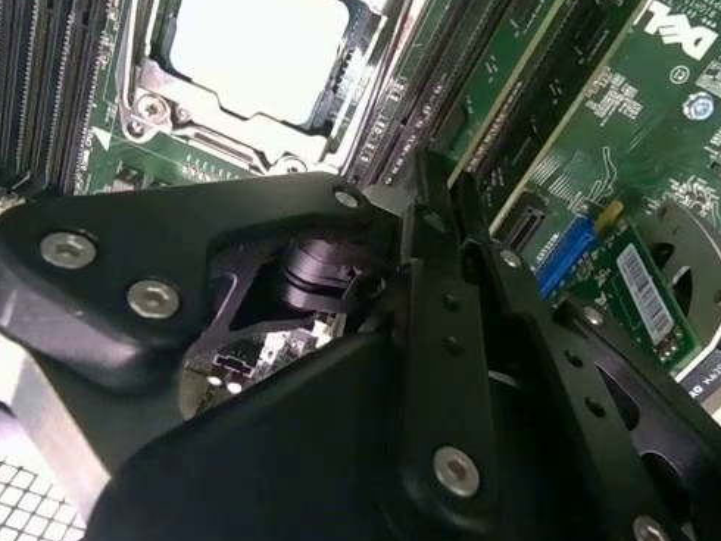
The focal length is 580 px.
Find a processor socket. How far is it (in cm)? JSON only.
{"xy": [278, 9], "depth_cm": 15.6}
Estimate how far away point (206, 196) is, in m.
0.094
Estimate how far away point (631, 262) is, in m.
0.155
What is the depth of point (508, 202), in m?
0.157
